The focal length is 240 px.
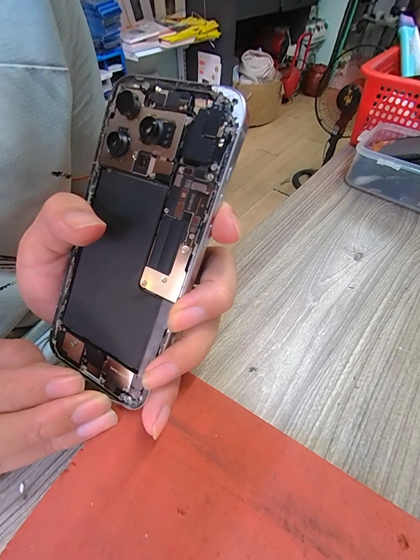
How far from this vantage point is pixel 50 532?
10.4 cm

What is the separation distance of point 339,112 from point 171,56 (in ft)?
4.08

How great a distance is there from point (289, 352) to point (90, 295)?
5.93 inches

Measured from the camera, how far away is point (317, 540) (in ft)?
0.34

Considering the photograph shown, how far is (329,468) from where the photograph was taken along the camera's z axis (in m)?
0.12

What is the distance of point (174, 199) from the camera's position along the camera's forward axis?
11.5 cm

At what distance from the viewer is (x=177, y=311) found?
109mm

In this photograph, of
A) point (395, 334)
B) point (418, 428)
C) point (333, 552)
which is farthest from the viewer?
point (395, 334)

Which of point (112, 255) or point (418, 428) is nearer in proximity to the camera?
point (112, 255)

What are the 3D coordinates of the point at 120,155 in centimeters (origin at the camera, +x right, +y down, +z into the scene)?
(-4.7, -6.6, 12.7)

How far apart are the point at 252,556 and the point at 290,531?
0.74 inches

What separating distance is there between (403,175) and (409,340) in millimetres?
195

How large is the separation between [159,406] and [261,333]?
0.367 ft

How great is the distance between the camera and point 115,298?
131mm

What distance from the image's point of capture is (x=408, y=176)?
0.889ft

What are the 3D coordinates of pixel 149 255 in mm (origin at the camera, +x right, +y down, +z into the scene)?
(-31, -12, 121)

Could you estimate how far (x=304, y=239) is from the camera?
0.26 metres

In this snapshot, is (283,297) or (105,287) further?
(283,297)

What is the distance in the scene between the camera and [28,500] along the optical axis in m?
0.14

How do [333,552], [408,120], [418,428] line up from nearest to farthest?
[333,552], [418,428], [408,120]

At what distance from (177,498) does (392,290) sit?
0.23 meters

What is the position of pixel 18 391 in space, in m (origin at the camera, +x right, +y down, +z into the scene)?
(-0.085, 0.049, 0.106)

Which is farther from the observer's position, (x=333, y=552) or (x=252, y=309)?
(x=252, y=309)
